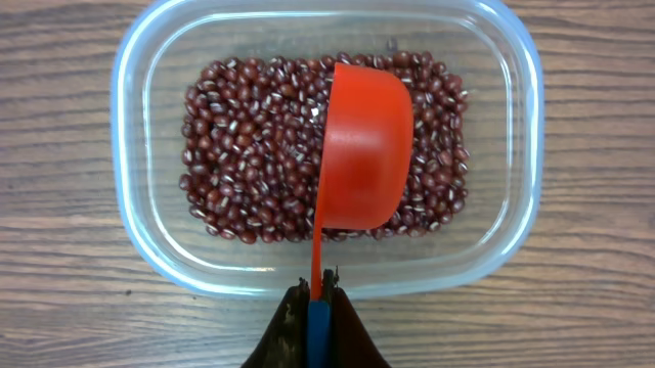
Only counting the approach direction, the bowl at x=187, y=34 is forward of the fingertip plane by 13 cm.
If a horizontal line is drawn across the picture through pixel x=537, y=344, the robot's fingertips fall above it.
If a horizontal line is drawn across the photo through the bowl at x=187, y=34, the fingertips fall below it.
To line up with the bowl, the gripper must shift left.
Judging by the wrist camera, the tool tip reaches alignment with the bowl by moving up.
